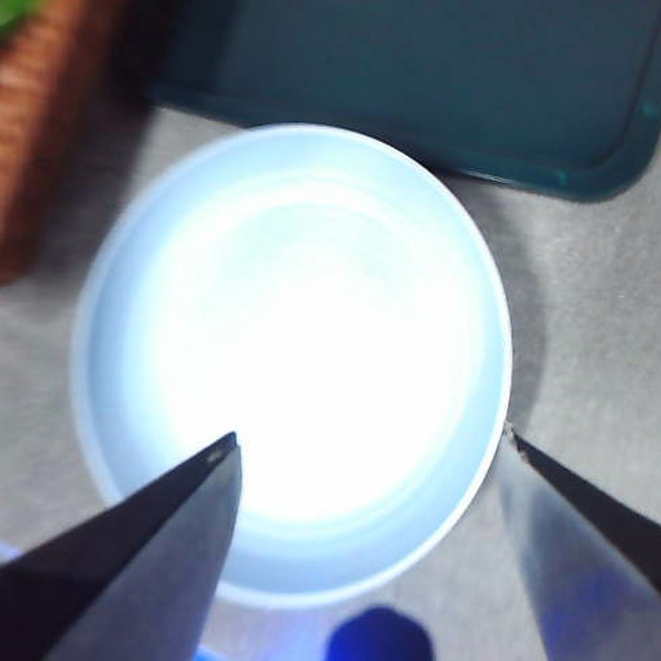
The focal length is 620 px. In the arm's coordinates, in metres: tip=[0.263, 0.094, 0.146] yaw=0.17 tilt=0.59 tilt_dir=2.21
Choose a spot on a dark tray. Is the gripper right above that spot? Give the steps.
Dark tray: at (539, 95)
Going straight down, the gripper lands at: (457, 436)
Gap right in the image: about 0.037 m
Gap up in the image: about 0.143 m
Image right, in the arm's axes = (cos(yaw), sin(yaw)) = (cos(0.17), sin(0.17)) = (0.986, 0.169)
Image up, in the arm's axes = (-sin(yaw), cos(yaw)) = (-0.169, 0.986)
Move = gap right * image right + gap up * image up = 0.037 * (0.986, 0.169) + 0.143 * (-0.169, 0.986) = (0.012, 0.147) m
Target = tip + move = (0.263, 0.094) + (0.012, 0.147) = (0.275, 0.241) m
Distance to move = sqrt(0.012^2 + 0.147^2) = 0.147 m
Lined up (within 0.02 m)? 0.147 >= 0.02, so no
